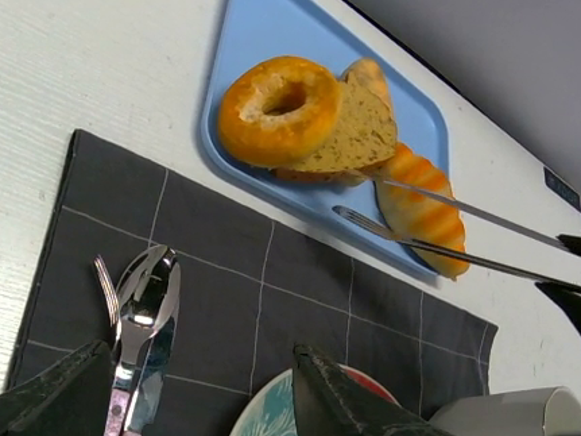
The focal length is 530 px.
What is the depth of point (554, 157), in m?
0.766
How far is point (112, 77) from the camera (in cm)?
37.8
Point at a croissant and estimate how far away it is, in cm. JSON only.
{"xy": [415, 215], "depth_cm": 49.3}
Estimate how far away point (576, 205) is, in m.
0.807
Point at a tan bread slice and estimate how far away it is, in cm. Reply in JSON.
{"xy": [361, 141], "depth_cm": 44.1}
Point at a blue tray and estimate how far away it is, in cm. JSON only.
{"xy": [270, 22], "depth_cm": 48.9}
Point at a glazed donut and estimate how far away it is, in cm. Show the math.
Pixel: (278, 112)
Edges: (225, 94), (333, 130)
Size in pixels = sqrt((333 - 225)^2 + (130 - 94)^2) = 114 px
Real size: about 8.6 cm
Distance = focal length * real size / size in pixels = 530 * 8.6 / 114 = 40.0 cm
